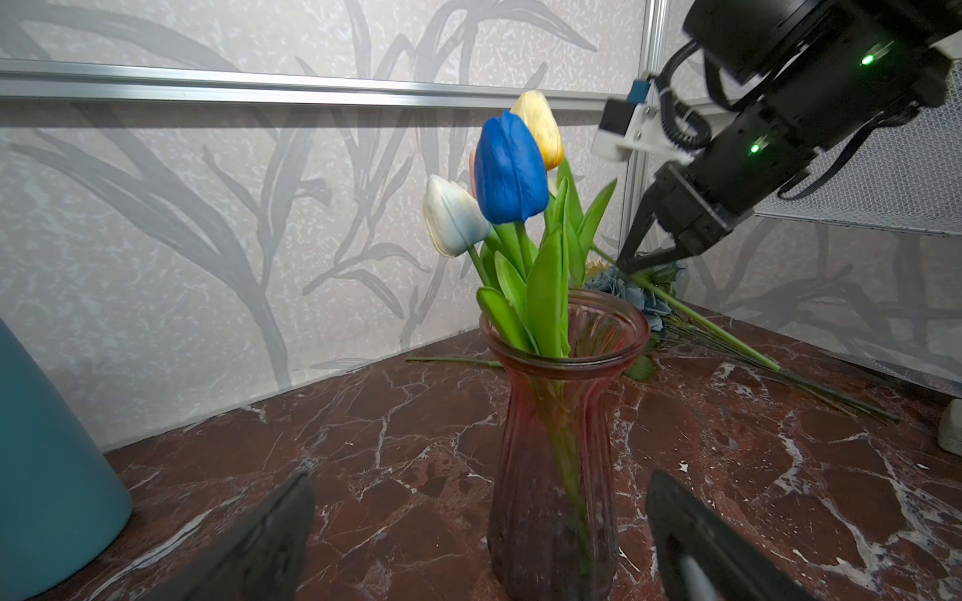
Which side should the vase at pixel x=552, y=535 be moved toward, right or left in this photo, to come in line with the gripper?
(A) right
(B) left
(B) left
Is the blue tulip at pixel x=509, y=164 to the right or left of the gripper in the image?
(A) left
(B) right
(B) right
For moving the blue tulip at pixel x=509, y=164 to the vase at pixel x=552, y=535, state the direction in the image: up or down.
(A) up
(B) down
(B) down
